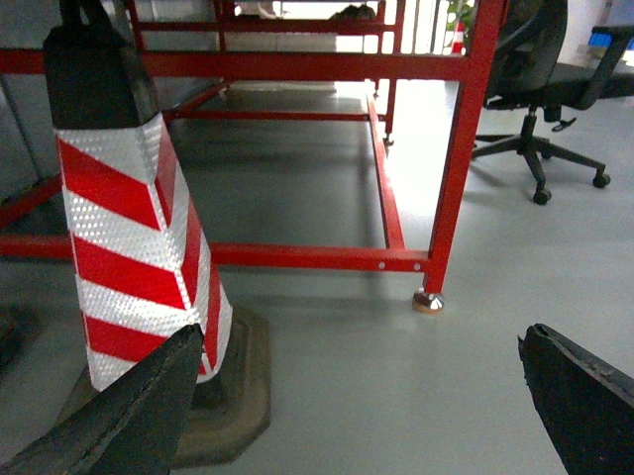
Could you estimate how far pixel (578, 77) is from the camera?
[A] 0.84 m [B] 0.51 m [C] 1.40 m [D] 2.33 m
[C] 1.40 m

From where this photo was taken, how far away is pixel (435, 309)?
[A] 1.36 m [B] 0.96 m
[B] 0.96 m

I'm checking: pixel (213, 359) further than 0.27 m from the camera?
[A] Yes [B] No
[A] Yes

